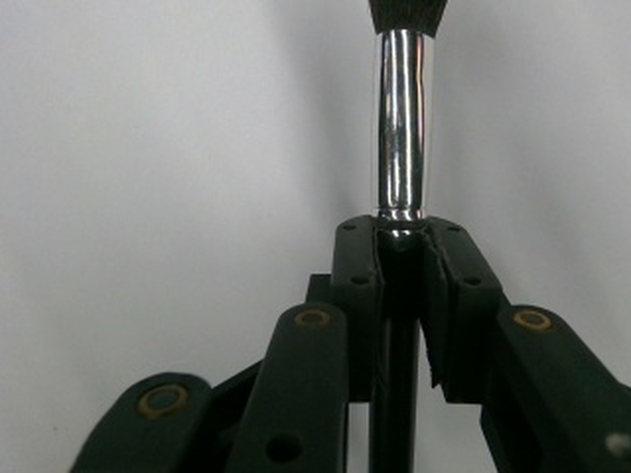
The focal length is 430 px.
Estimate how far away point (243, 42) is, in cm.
13.2
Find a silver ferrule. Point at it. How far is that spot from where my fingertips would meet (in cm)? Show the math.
Where the fingertips would meet: pixel (394, 261), depth ≈ 11.2 cm
Silver ferrule: pixel (403, 44), depth ≈ 8.0 cm
Ahead = object depth - fingertip depth = 8.0 - 11.2 = -3.2 cm
Right of the fingertips ≈ -0.1 cm
Down from the fingertips ≈ -4.3 cm
Distance = √(ahead² + right² + down²) = √((-3.2)² + (-0.1)² + (-4.3)²) = 5.4 cm
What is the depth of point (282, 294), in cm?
13.6
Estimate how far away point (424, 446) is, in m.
0.138
